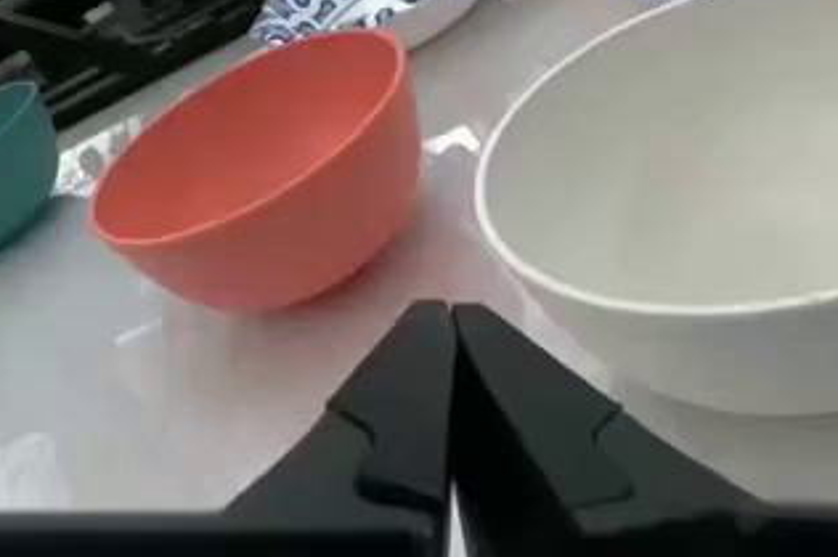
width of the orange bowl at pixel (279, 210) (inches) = 4.8
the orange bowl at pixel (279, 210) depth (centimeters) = 30.0
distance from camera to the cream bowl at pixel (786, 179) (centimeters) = 26.5
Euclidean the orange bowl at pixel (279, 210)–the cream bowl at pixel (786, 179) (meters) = 0.166
